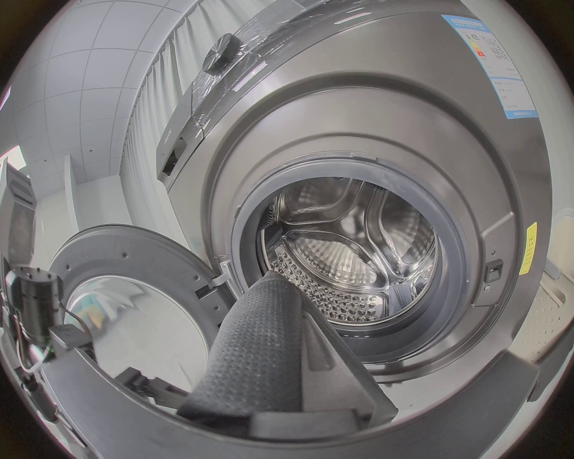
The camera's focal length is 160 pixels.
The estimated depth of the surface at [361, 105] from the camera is 9.9 cm.
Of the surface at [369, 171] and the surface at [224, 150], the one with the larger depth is the surface at [224, 150].
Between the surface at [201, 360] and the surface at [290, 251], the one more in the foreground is the surface at [201, 360].
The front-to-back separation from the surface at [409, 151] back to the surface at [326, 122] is 2.3 cm.
